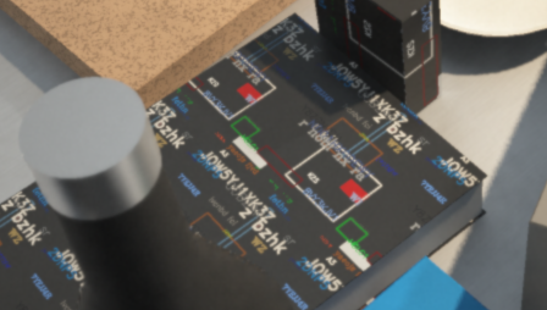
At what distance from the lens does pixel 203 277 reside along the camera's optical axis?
1.012 feet

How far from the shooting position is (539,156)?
0.602 metres

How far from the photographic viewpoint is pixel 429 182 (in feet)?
1.836

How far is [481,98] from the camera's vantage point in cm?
63.2

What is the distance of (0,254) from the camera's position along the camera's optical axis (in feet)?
1.866

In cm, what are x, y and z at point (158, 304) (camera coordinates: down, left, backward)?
(4.0, 3.1, -29.8)

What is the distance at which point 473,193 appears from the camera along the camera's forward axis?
22.17 inches

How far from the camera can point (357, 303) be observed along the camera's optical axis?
1.821 feet

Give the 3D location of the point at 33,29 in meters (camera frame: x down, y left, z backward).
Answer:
(-0.078, 0.149, -0.697)

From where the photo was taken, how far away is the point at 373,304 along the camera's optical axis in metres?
0.516
